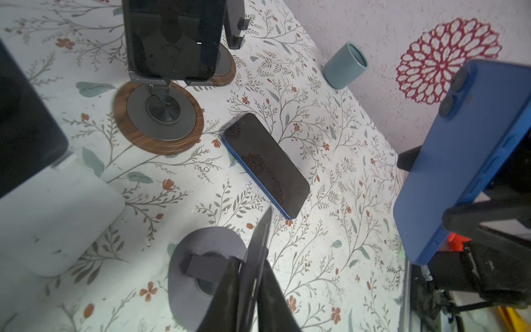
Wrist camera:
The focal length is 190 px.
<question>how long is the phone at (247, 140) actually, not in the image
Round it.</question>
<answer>around 6 inches</answer>
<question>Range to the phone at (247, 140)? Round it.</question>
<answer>Maybe 10 inches.</answer>
